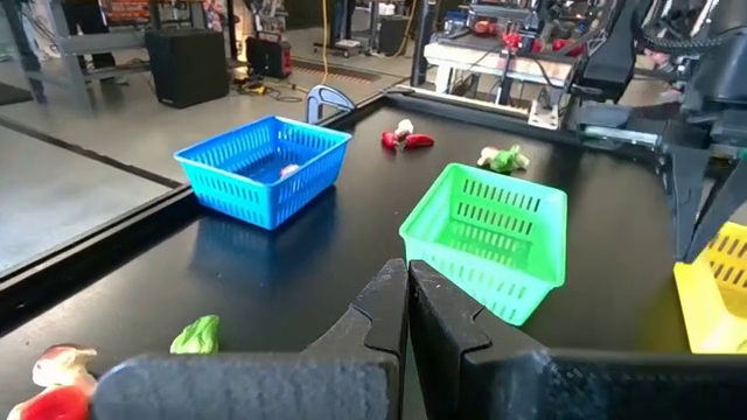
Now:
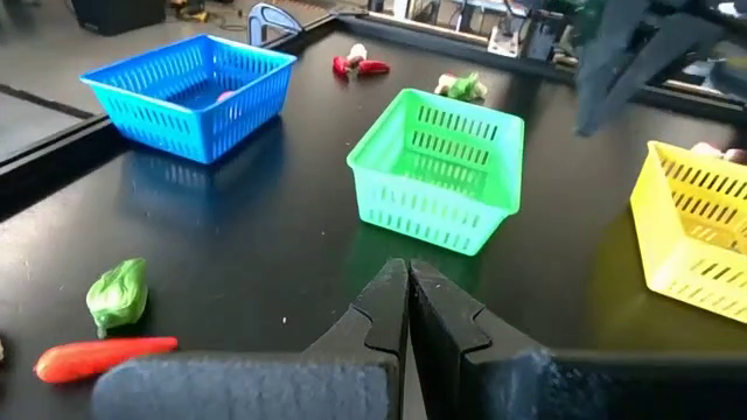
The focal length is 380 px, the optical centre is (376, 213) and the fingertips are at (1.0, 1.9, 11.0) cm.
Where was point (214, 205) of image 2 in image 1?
[275, 268]
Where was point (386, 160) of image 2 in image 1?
[433, 229]
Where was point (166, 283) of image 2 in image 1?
[232, 337]
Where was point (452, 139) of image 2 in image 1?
[496, 210]
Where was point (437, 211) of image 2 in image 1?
[483, 281]
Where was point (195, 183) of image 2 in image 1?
[259, 247]
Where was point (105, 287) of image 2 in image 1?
[186, 340]
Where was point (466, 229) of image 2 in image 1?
[512, 300]
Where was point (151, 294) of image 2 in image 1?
[221, 346]
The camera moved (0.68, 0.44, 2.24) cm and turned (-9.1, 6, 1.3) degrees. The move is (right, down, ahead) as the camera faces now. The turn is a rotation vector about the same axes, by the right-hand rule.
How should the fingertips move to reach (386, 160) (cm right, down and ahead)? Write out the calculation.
Match in image 1: (433, 229)
Lens distortion: small
Without the rotation = (433, 229) rotated by (9.1, -6, -1.3) degrees = (393, 168)
Disparity in y = 168 − 160 = 8 px, too small to triangulate
Depth by eye ≈ 32.9 cm
Right of the camera = (x − centre x) × depth / focal length = (386 − 376) × 32.9 / 380 = 0.9 cm
Down from the camera = (y − centre y) × depth / focal length = (160 − 213) × 32.9 / 380 = -4.6 cm
Offset = (right, down, depth) − fingertips = (0.9, -4.6, 32.9) − (1.0, 1.9, 11.0) = (-0.1, -6.5, 21.9) cm
Would the fingertips close on that exact spot? no
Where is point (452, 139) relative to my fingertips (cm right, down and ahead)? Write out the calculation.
Match in image 1: (496, 210)
Lens distortion: small
Without the rotation = (496, 210) rotated by (9.1, -6, -1.3) degrees = (454, 148)
Disparity in y = 148 − 139 = 9 px, too small to triangulate
Depth by eye ≈ 35.6 cm
Right of the camera = (x − centre x) × depth / focal length = (452 − 376) × 35.6 / 380 = 7.1 cm
Down from the camera = (y − centre y) × depth / focal length = (139 − 213) × 35.6 / 380 = -6.9 cm
Offset = (right, down, depth) − fingertips = (7.1, -6.9, 35.6) − (1.0, 1.9, 11.0) = (6.1, -8.8, 24.6) cm
Would the fingertips close on that exact spot? no
